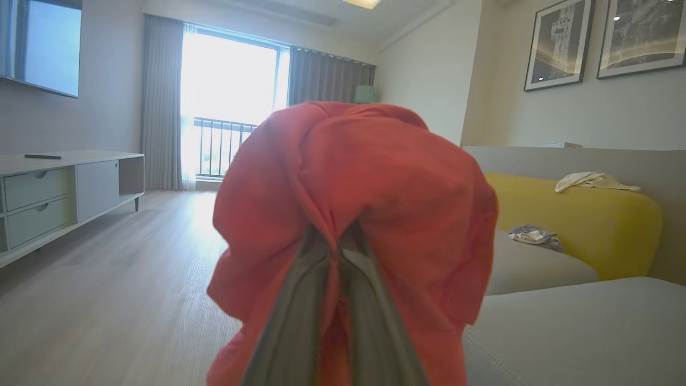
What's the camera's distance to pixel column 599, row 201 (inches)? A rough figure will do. approx. 44 in
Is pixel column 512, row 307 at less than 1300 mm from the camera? yes
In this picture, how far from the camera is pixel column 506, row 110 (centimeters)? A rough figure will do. approx. 215 cm
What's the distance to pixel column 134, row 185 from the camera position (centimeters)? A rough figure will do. approx. 192 cm
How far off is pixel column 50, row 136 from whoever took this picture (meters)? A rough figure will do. approx. 1.45 m
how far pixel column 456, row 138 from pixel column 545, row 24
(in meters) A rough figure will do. approx. 1.03 m
